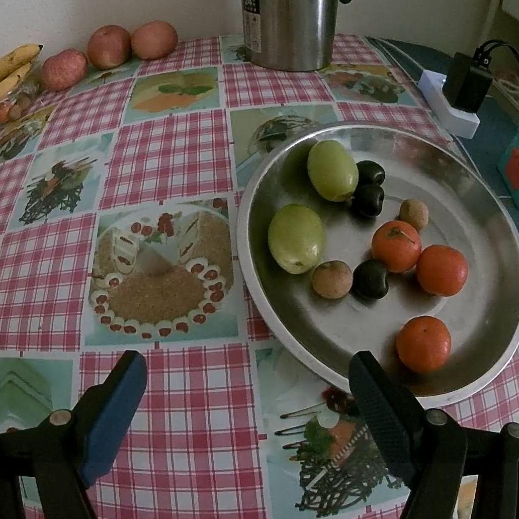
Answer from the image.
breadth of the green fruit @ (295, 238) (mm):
37
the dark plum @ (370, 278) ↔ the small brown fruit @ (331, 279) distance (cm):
3
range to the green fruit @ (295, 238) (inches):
7
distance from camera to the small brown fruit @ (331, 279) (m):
0.19
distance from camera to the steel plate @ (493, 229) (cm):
20
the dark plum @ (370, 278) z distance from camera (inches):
7
